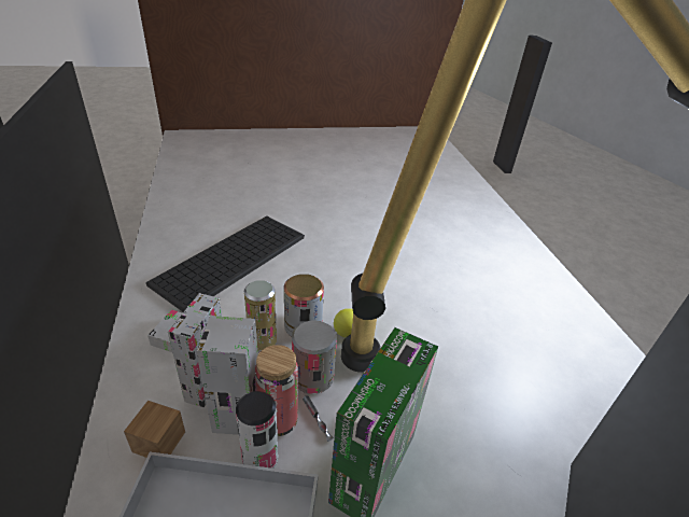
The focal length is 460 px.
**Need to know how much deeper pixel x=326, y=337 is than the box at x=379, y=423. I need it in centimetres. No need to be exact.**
24 centimetres

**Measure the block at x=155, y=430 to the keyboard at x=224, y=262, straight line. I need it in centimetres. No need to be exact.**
44 centimetres

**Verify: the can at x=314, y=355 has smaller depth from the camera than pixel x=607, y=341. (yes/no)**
Yes

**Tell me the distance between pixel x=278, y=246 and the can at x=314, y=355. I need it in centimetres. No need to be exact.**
43 centimetres

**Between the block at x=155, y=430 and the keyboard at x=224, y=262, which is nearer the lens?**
The block

